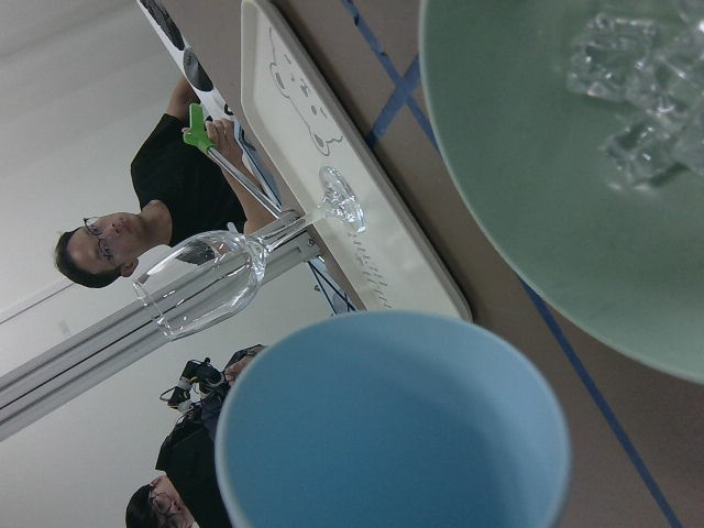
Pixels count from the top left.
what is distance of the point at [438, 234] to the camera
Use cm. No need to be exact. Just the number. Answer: 36
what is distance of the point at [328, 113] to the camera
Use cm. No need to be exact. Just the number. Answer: 40
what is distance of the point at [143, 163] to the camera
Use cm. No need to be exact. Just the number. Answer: 161
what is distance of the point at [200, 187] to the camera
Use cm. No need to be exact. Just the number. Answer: 157
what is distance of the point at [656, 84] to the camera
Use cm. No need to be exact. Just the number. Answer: 15
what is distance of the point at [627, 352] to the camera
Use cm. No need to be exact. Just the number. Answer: 16
